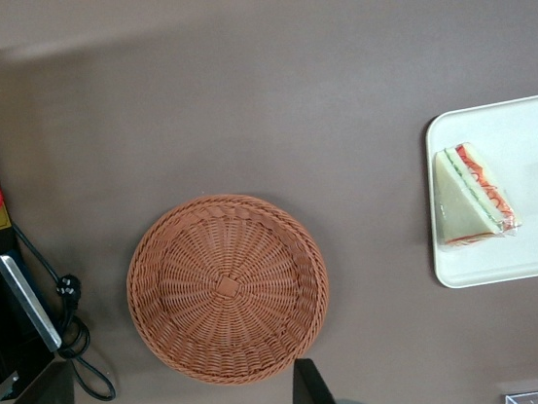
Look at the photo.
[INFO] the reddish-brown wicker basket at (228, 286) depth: 23.1 inches
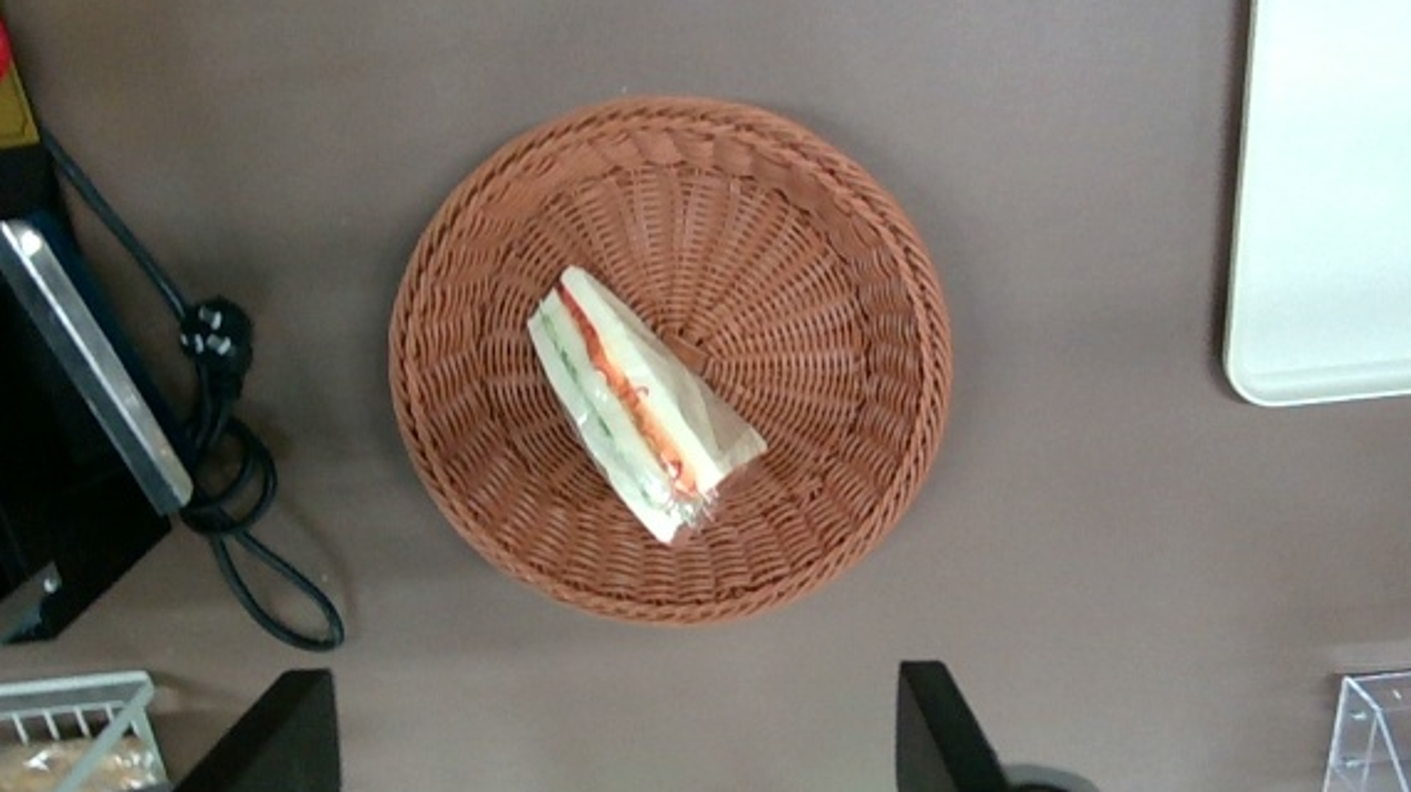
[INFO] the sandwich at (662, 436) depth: 18.0 inches
